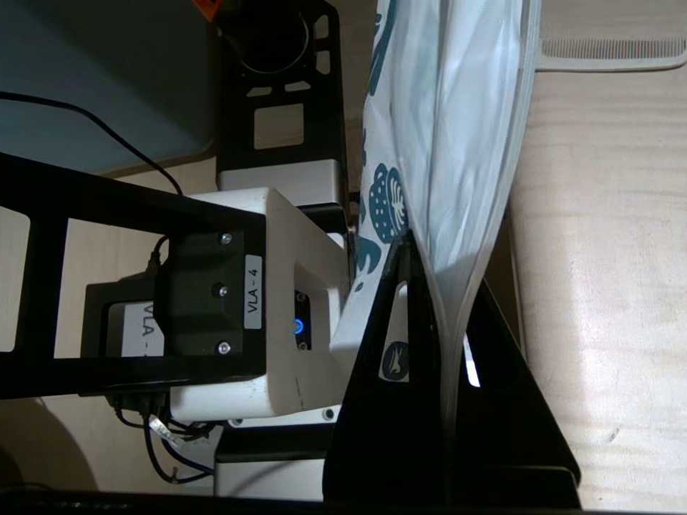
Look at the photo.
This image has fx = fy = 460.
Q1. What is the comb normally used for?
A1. Tidying or detangling hair

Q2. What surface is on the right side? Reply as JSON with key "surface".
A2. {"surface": "light wood-grain tabletop"}

Q3. dist the surface at (684, 94) to the table near (680, 286), in cm? A rough figure will do. Say it as you would aloud.
A3. fourteen centimetres

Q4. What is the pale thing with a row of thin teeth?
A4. A comb

Q5. camera to the table near (680, 286) distance pls
In cm, please. A rough figure will do. Say it as you would aloud.
A5. twenty-seven centimetres

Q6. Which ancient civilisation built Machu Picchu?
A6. The Inca

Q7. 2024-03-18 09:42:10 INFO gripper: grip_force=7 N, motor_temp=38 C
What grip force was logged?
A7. The logged grip force was 7 N.

